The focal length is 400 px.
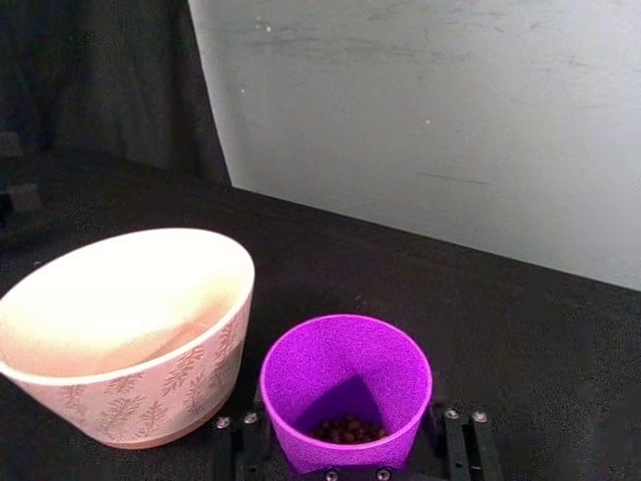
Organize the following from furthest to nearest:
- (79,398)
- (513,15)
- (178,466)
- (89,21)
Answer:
(89,21), (513,15), (178,466), (79,398)

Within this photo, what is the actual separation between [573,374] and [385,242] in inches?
7.45

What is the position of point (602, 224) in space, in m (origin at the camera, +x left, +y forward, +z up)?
(-0.415, 0.574, 0.024)

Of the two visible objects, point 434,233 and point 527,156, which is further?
point 434,233

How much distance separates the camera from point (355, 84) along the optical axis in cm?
69.0

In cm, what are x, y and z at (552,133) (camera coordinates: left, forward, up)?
(-33.1, 55.7, 15.3)

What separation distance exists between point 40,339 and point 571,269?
0.69 m

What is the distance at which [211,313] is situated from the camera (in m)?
0.27

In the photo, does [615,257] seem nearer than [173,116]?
Yes

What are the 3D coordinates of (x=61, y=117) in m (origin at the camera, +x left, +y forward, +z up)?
(0.492, 0.745, 0.236)

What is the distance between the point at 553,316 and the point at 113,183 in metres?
0.57

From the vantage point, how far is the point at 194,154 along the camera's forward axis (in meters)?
0.83

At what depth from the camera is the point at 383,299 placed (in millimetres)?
322

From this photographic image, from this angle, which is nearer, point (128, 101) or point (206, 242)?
point (206, 242)

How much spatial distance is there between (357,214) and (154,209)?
16.99 inches

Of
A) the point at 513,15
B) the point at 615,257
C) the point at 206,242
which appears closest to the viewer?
the point at 206,242

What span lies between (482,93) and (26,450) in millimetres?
644

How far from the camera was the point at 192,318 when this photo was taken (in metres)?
0.28

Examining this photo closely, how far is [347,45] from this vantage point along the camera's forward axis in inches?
26.26

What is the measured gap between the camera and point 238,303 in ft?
0.66

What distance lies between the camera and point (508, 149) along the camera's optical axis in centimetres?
59.9

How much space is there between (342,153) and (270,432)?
0.68 metres

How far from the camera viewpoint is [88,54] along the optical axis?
28.83 inches
